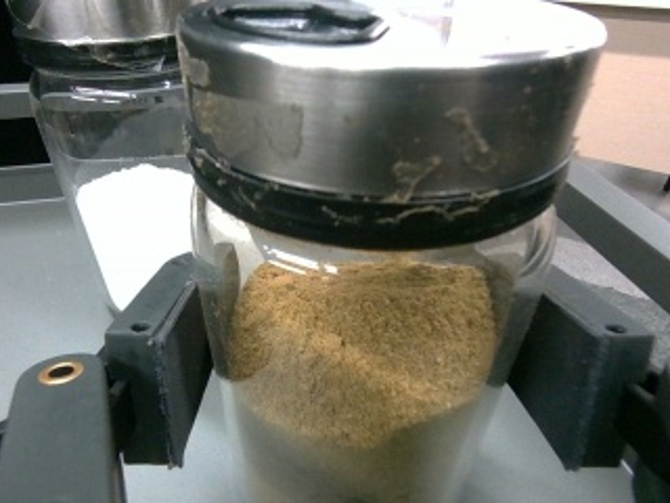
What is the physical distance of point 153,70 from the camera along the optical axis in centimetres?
12.0

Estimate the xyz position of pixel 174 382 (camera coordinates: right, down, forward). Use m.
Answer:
(-0.026, 0.021, 0.072)

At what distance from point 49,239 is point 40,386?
0.677 ft

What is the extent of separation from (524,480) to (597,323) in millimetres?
100

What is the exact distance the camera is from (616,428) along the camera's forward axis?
0.075 metres

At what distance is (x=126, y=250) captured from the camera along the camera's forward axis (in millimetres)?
150

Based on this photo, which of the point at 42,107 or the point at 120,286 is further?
the point at 120,286

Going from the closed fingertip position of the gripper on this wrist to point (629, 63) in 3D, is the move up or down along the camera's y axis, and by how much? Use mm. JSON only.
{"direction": "up", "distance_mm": 456}

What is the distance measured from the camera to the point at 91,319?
0.187 m

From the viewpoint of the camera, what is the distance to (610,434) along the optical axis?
0.249ft

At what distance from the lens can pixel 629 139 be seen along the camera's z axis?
1193mm

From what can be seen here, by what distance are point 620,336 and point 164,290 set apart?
75mm

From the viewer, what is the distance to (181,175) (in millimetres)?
133

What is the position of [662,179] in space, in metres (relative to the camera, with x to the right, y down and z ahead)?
(1.206, -0.266, 1.727)

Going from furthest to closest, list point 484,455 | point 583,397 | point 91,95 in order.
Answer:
point 484,455, point 91,95, point 583,397

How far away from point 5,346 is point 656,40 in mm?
1346

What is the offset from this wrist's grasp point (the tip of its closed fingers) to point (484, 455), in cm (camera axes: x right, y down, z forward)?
(4.7, 6.0, 4.2)

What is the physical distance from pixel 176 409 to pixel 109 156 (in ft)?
0.288

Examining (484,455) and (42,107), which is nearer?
(42,107)

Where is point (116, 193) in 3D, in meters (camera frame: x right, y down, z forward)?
(-0.068, -0.018, 0.137)

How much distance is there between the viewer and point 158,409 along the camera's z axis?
0.070m

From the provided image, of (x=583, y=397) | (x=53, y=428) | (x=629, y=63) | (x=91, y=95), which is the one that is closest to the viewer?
(x=53, y=428)

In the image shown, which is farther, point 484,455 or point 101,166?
point 484,455

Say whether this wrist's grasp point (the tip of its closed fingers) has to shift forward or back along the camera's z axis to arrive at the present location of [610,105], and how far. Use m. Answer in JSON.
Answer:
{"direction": "forward", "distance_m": 1.063}

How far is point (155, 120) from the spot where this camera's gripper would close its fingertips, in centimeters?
7.2

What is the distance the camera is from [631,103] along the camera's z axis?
1151 mm

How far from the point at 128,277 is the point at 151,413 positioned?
102mm
